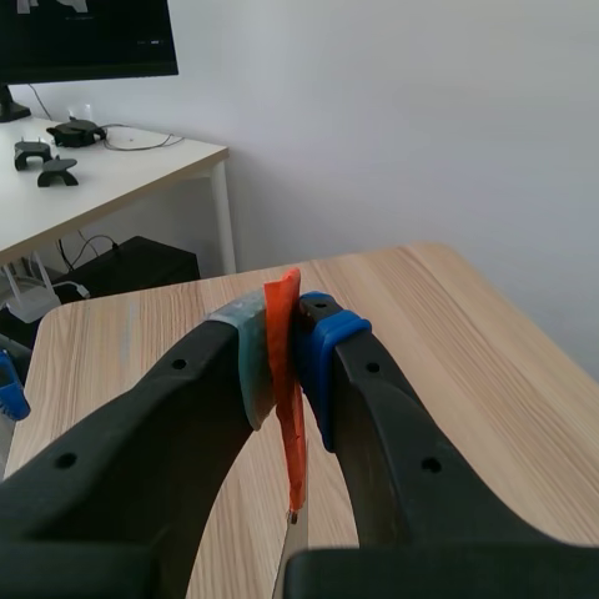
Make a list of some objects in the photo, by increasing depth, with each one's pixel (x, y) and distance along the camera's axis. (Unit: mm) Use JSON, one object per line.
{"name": "black electronic device", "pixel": [58, 169], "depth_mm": 898}
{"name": "black electronic device", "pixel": [24, 150], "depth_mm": 952}
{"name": "black electronic device", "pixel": [75, 134], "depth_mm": 1046}

